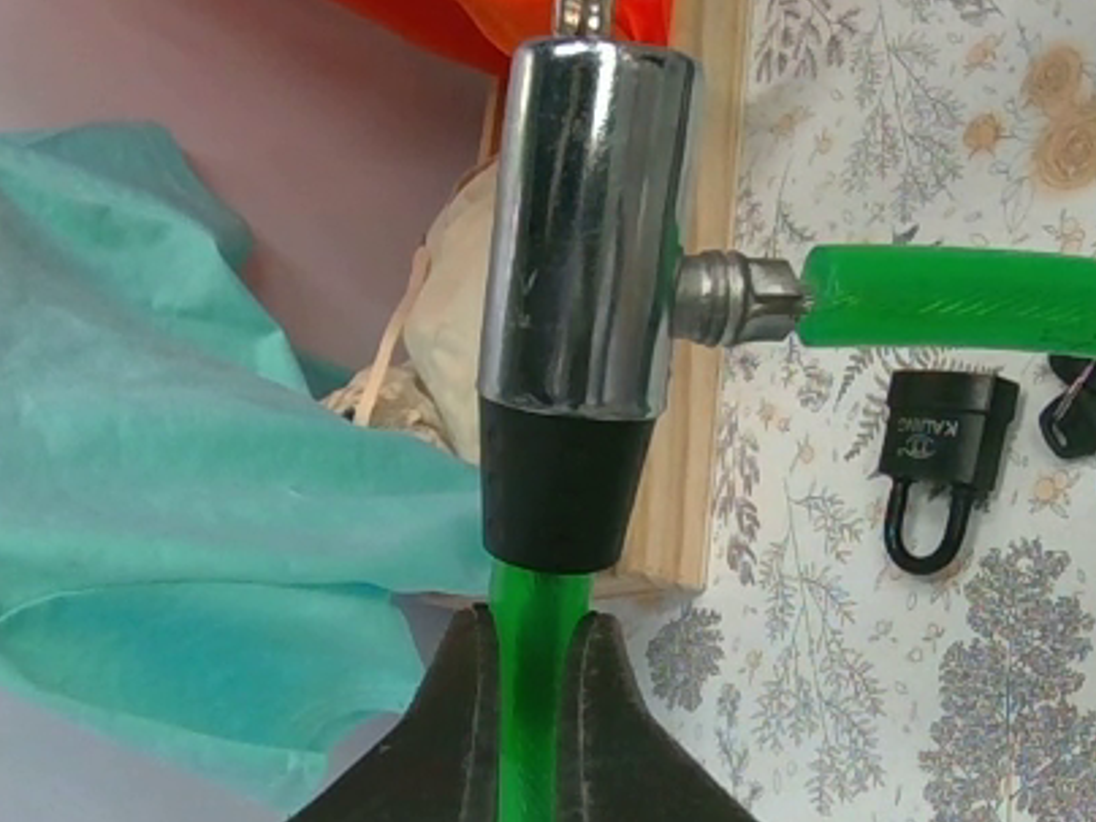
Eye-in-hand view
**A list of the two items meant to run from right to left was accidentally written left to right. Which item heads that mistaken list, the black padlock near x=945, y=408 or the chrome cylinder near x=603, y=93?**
the chrome cylinder

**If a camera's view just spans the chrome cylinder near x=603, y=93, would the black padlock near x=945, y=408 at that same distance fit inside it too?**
no

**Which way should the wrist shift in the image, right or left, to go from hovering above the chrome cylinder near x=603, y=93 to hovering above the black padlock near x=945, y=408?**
right

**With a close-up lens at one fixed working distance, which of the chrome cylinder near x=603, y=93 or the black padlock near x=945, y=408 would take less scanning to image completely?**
the chrome cylinder

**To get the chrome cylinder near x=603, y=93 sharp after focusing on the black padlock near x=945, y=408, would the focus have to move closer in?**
yes

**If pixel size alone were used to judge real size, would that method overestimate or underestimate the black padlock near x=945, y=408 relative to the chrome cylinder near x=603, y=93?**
underestimate

